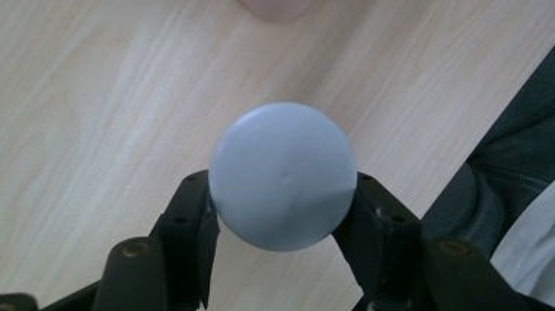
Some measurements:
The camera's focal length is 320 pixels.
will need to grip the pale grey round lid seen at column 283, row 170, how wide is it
4 cm
